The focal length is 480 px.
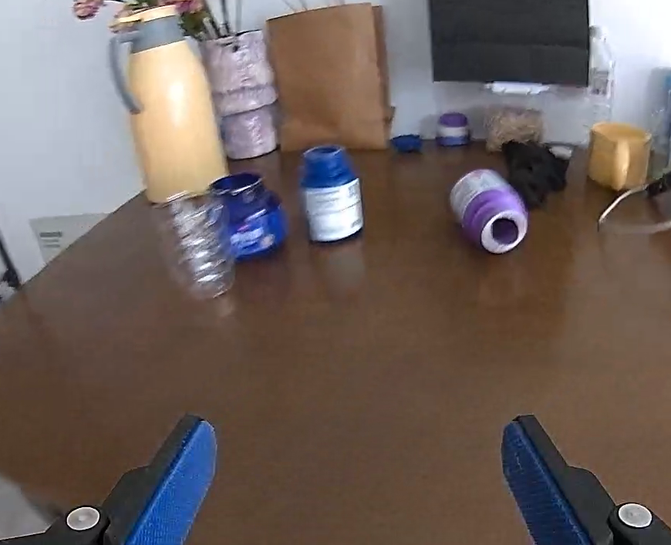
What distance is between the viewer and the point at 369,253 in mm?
497

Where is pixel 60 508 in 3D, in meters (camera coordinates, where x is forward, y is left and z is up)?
(0.267, 0.200, -0.165)

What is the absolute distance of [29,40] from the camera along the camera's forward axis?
38.19 inches

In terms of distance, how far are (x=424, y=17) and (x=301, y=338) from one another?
636mm

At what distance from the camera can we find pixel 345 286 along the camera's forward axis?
44.9 cm

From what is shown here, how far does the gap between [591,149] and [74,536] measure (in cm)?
70.4

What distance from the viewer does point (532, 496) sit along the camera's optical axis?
86 mm

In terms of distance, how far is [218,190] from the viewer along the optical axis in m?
0.477

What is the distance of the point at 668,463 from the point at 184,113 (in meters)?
0.713

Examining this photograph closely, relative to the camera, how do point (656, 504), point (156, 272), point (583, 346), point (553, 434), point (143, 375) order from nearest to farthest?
1. point (656, 504)
2. point (553, 434)
3. point (583, 346)
4. point (143, 375)
5. point (156, 272)

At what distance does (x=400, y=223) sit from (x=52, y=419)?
42.1cm

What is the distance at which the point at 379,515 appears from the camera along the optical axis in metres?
0.240

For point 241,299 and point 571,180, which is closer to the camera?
point 241,299

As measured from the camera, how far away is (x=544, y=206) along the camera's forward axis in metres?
0.548

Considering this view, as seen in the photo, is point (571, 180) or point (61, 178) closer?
point (571, 180)

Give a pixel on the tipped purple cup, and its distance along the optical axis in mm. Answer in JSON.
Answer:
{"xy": [488, 213], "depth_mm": 433}

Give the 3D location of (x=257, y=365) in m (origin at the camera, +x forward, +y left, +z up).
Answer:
(0.367, 0.062, -0.072)

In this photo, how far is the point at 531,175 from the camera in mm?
565
